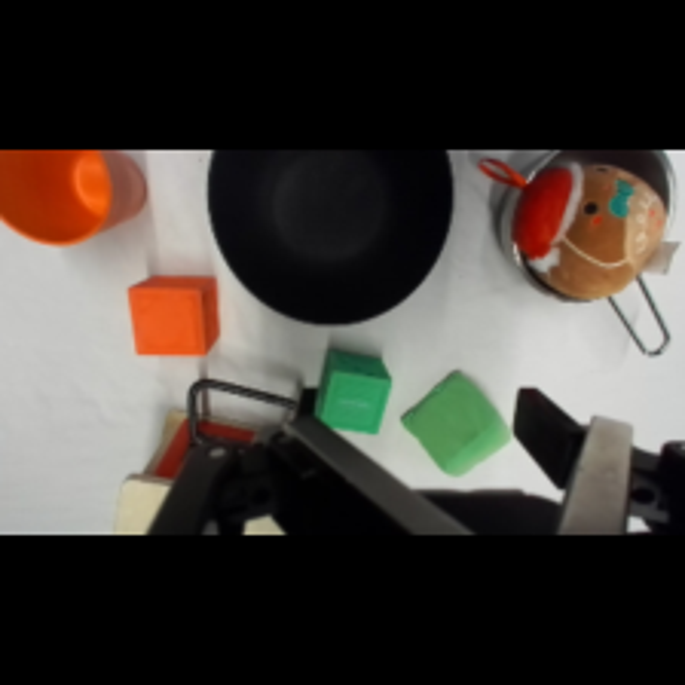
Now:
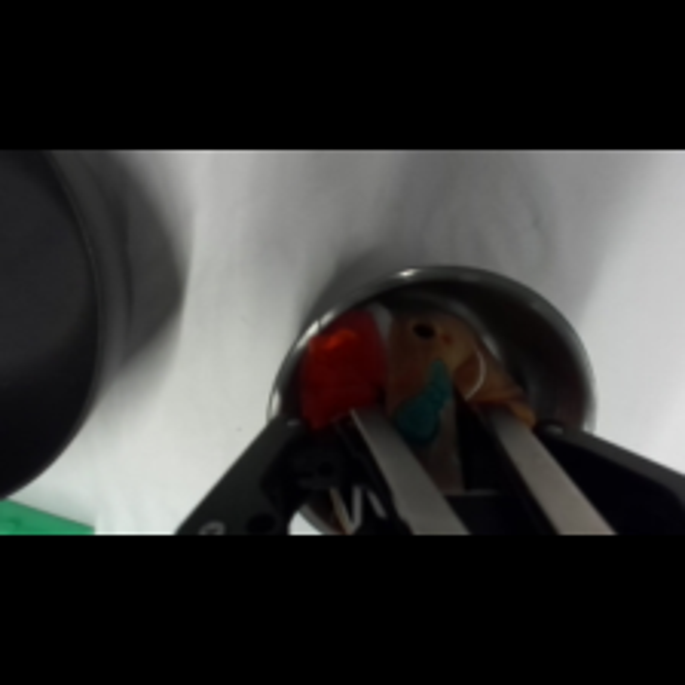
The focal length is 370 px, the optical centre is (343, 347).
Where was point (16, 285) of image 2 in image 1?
[345, 215]
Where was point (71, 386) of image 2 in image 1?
[390, 257]
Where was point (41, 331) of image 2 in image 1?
[357, 238]
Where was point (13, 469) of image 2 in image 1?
[396, 289]
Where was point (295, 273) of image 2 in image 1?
[485, 176]
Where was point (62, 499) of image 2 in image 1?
[366, 339]
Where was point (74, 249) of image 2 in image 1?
[374, 188]
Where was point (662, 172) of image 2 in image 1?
out of view
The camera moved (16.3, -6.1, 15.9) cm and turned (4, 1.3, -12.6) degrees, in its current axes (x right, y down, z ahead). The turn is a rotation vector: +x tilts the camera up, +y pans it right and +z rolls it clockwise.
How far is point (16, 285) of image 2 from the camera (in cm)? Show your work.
Same point in image 1: (345, 215)
Lens distortion: small
With the camera's turn undone = (345, 215) rotated by (-4, -1.3, 12.6) degrees = (362, 246)
Parallax in x = 362 − 16 = 346 px
Pixels from centre = 362 − 343 = 19 px
Depth = (focal length × move right − pixels from centre × move ahead) / parallax = (370 × 16.3 − 19 × 15.9) / 346 = (6031 − 302.1) / 346 = 5728.9 / 346 = 16.6 cm
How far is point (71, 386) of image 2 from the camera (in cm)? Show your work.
Same point in image 1: (390, 257)
Lens distortion: small
With the camera's turn undone = (390, 257) rotated by (-4, -1.3, 12.6) degrees = (396, 295)
Parallax in x = 396 − 71 = 325 px
Pixels from centre = 396 − 343 = 53 px
Depth = (focal length × move right − pixels from centre × move ahead) / parallax = (370 × 16.3 − 53 × 15.9) / 325 = (6031 − 842.7) / 325 = 5188.3 / 325 = 16.0 cm
